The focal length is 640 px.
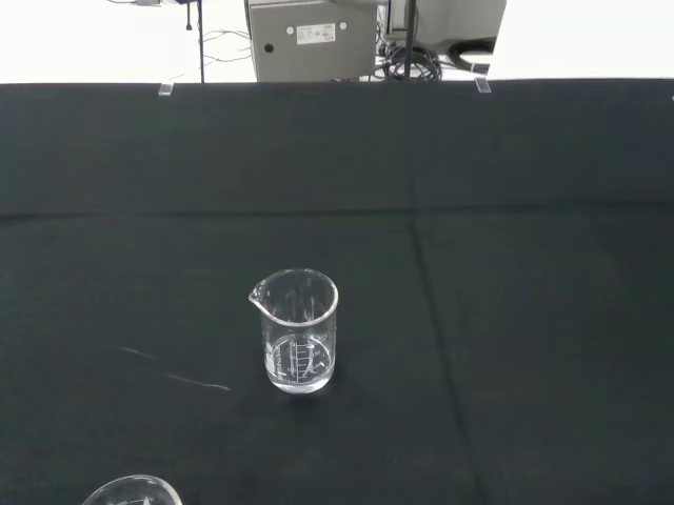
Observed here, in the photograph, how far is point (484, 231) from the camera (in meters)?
0.76

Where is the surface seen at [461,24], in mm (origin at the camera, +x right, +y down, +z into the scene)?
(515, -970, 2738)

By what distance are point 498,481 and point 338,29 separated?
6.169 feet

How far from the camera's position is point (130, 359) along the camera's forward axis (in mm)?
608

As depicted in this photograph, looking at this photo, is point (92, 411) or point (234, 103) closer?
point (92, 411)

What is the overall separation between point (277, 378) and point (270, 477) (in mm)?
90

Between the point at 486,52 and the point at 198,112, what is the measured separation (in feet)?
7.08

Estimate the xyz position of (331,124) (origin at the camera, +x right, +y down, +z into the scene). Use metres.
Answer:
(-0.013, -0.187, 0.932)

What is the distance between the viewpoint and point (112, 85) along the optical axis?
1.01 m

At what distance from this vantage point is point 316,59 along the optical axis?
2196mm

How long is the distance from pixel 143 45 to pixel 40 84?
6.238ft

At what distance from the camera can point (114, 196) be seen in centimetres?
79.6

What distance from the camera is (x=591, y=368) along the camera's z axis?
0.61m

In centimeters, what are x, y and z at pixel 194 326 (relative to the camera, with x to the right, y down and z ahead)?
(-14.4, 7.3, 63.9)

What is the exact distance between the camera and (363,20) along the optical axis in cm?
215.2

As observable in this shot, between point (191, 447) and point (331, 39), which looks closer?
point (191, 447)

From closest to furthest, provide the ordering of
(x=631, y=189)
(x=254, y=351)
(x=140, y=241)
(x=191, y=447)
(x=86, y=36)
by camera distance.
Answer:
(x=191, y=447) → (x=254, y=351) → (x=140, y=241) → (x=631, y=189) → (x=86, y=36)

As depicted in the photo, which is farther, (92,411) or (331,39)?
(331,39)

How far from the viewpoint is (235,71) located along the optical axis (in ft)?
8.55

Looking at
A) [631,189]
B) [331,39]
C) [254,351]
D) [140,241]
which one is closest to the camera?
[254,351]

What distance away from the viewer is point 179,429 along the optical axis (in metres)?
0.55

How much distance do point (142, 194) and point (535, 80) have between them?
644mm

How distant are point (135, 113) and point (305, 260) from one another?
408 millimetres
